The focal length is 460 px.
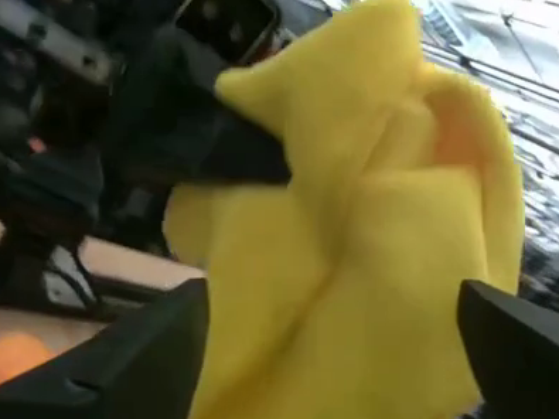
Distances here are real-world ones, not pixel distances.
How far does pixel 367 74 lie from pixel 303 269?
0.211 feet

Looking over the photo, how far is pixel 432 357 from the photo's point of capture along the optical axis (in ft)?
0.424

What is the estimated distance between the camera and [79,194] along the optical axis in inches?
17.56

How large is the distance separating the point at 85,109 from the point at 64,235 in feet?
1.018

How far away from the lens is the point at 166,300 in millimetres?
89

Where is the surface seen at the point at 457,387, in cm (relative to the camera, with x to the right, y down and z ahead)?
(5.1, 5.0, 12.7)

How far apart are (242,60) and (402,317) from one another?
164 mm

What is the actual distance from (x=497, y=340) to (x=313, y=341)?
67 millimetres

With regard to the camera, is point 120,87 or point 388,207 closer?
point 388,207

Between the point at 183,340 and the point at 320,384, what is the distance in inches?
2.59

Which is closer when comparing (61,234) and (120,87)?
(120,87)

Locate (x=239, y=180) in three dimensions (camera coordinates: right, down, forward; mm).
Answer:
(-14, -10, 165)

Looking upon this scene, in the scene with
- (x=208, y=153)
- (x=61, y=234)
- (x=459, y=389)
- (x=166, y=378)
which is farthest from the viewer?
(x=61, y=234)

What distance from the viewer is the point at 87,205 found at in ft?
1.480

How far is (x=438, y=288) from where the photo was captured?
0.129 metres

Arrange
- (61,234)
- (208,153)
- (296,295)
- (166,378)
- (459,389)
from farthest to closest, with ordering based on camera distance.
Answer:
1. (61,234)
2. (208,153)
3. (296,295)
4. (459,389)
5. (166,378)

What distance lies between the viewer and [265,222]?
6.13 inches

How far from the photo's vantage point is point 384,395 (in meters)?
0.134

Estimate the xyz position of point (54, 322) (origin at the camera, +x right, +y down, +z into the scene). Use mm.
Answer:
(-241, 121, 492)

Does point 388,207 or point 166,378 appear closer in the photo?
point 166,378

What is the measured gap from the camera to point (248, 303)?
0.150 metres

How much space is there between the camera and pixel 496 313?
8.8 cm
